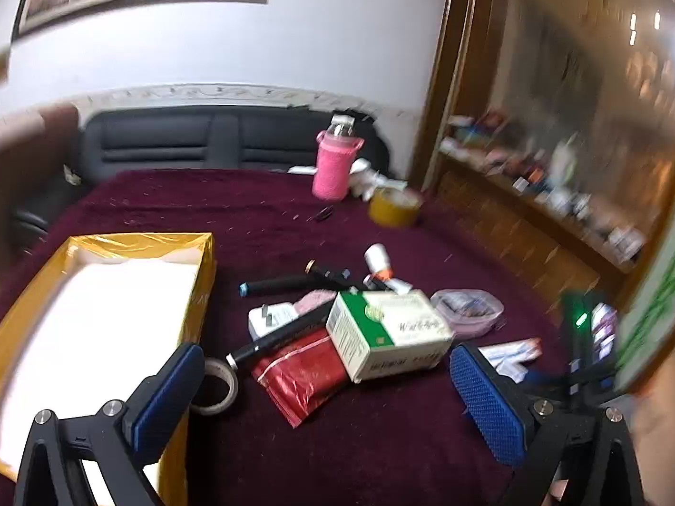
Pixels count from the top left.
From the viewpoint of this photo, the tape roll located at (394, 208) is 22.7 inches away.
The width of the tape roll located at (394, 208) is 4.2 inches.
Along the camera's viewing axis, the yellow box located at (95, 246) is 12.0 inches out.
